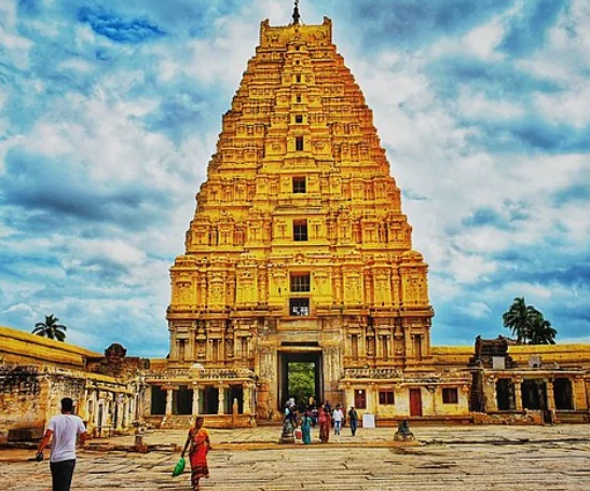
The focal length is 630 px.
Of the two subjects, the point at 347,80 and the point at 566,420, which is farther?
the point at 347,80

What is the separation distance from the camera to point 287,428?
976 inches

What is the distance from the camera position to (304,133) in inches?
2002

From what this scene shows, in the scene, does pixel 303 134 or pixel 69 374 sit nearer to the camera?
pixel 69 374

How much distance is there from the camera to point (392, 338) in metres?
44.9

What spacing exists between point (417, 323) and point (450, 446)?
22.5 m

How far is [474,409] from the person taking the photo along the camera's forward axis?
39.8 meters

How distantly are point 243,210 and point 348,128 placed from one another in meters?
11.5

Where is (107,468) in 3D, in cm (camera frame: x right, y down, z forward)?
(-499, 593, 1658)

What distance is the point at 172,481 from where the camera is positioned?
1379cm

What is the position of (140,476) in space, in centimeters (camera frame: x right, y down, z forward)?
(-368, 550, 1488)

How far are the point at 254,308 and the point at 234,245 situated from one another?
6.31 metres

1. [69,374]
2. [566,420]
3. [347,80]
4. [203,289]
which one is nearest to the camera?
[69,374]

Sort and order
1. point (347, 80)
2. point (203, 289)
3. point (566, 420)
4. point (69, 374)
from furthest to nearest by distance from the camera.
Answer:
point (347, 80) → point (203, 289) → point (566, 420) → point (69, 374)

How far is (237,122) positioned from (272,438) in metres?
32.5

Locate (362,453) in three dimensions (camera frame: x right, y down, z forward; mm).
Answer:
(2217, 6792, 20403)

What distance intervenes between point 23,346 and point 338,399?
736 inches

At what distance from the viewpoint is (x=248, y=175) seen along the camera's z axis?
50.7m

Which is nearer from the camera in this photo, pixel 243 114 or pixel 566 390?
pixel 566 390

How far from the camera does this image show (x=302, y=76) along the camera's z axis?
54.0 m

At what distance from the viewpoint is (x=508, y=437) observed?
87.8ft

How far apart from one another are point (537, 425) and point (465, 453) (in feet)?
58.7

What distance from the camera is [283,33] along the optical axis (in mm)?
58924
